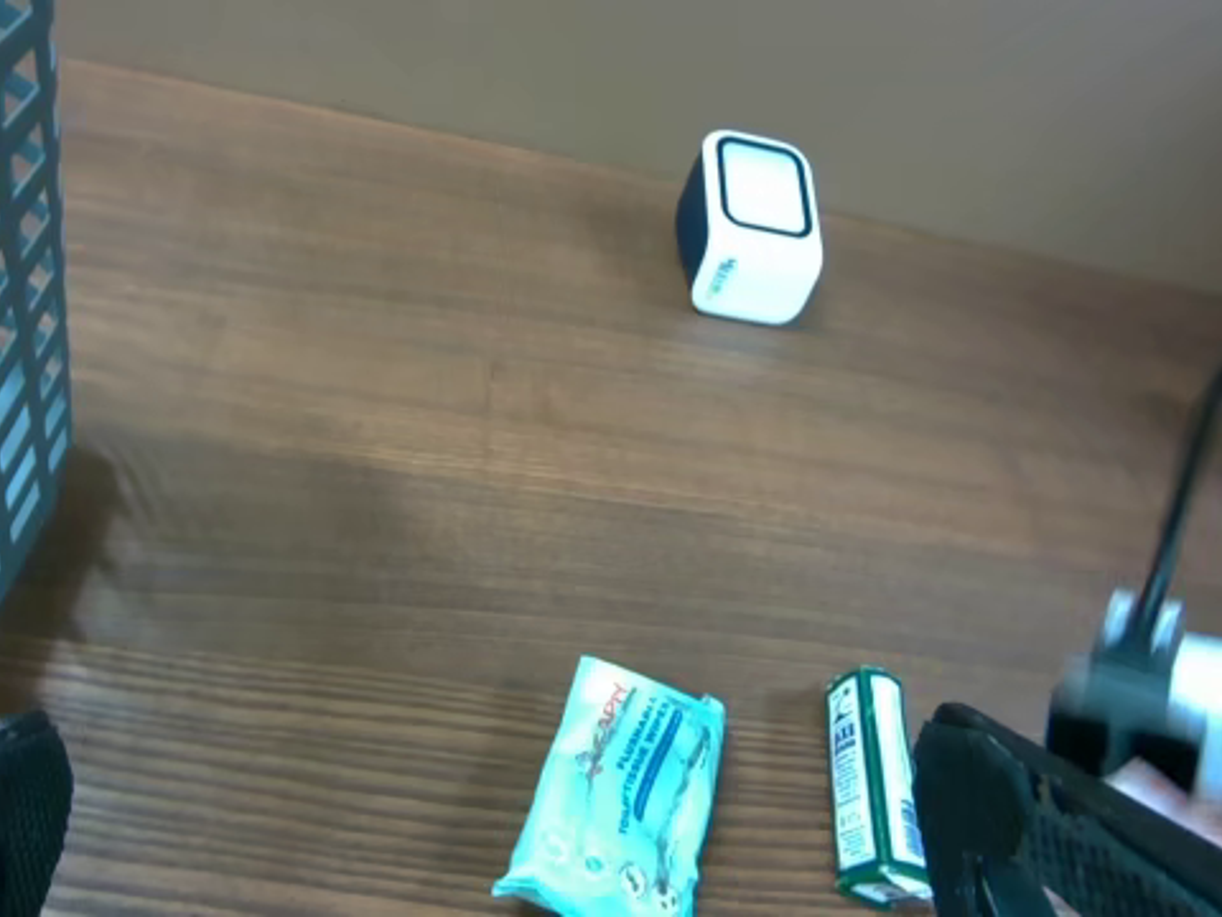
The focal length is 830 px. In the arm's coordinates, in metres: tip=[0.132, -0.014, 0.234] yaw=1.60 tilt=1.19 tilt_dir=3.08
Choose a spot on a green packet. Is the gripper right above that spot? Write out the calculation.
Green packet: at (609, 844)
Spot straight below the gripper: below the image
Error right in the image ≈ 0.094 m
Error up in the image ≈ 0.059 m
Image right, in the arm's axes = (cos(yaw), sin(yaw)) = (cos(1.60), sin(1.60)) = (-0.029, 1.000)
Image up, in the arm's axes = (-sin(yaw), cos(yaw)) = (-1.000, -0.029)
Move = error right × image right + error up × image up = 0.094 × (-0.029, 1.000) + 0.059 × (-1.000, -0.029) = (-0.062, 0.092) m
Goal = tip + move = (0.132, -0.014) + (-0.062, 0.092) = (0.070, 0.078) m
Length of the move = √((-0.062)² + 0.092²) = 0.111 m
Lined up (within 0.02 m)? 0.111 ≥ 0.02, so no
